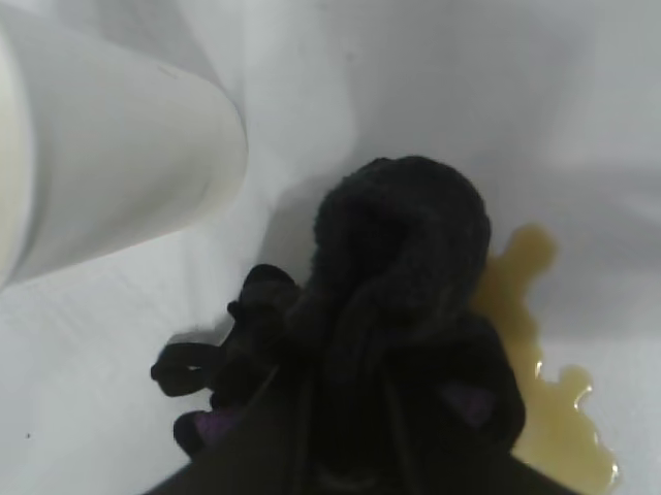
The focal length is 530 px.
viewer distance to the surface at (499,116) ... 5.6 in.
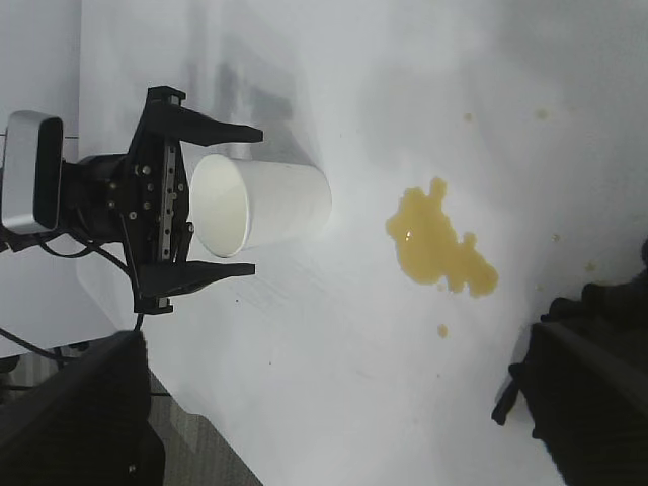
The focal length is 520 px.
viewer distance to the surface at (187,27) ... 19.8 in.
